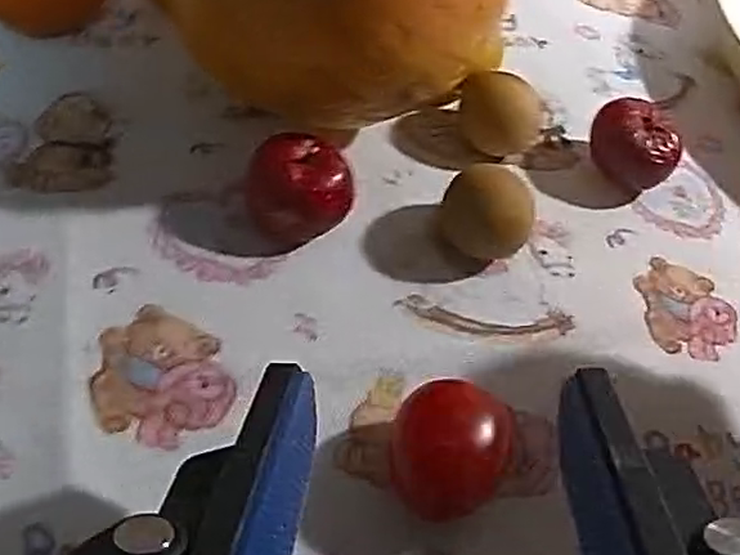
**Is the tomato small enough across to fit a 1 cm opening?**
nope

**What is the distance between the camera and the tomato? [centimetres] Digits only.**
14.0

